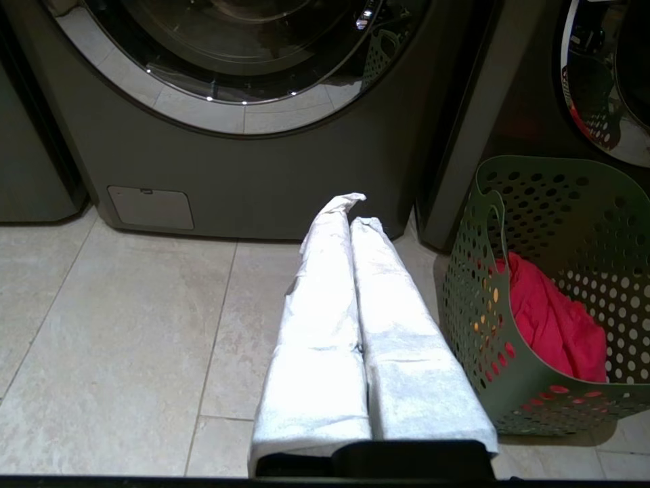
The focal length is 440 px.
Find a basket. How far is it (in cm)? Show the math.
Pixel: (619, 292)
Opposite edges: (563, 158), (603, 420)
Size in pixels = sqrt((603 - 563)^2 + (420 - 158)^2) = 265 px
Physical size ≈ 41.5 cm
Depth = focal length * physical size / size in pixels = 440 * 41.5 / 265 = 68.9 cm
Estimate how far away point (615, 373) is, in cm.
69.0
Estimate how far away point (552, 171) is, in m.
0.75
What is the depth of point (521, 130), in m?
0.73
